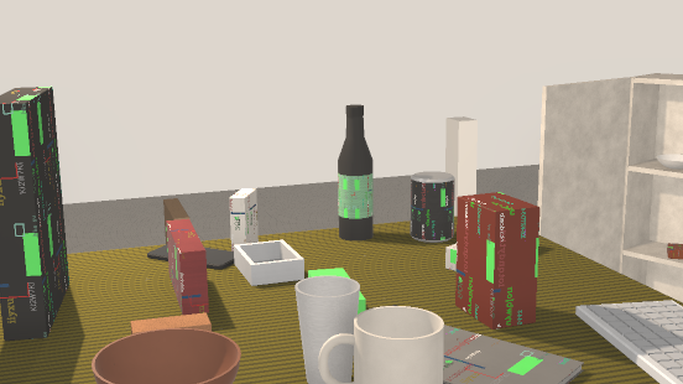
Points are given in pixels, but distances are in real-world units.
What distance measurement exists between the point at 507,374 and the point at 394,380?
164 mm

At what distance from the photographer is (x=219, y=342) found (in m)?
0.89

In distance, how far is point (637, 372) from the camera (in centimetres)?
94.4

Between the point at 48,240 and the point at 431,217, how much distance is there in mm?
642

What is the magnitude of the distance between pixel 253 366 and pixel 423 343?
23.7cm

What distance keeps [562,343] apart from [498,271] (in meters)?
0.11

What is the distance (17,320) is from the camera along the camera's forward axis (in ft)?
3.32

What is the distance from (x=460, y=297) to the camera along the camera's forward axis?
1.12 meters

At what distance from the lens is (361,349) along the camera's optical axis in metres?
0.82

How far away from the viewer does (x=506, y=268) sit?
1047mm

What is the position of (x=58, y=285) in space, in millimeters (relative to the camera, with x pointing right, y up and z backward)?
(-395, -131, -1128)

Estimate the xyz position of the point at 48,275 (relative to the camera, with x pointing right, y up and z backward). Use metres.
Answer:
(-0.383, -0.110, -1.056)

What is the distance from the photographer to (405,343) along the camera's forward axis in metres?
0.80

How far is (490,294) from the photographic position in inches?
41.47

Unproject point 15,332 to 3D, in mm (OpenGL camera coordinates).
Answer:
(-412, -178, -1015)

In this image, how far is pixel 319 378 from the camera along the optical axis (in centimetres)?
89.3
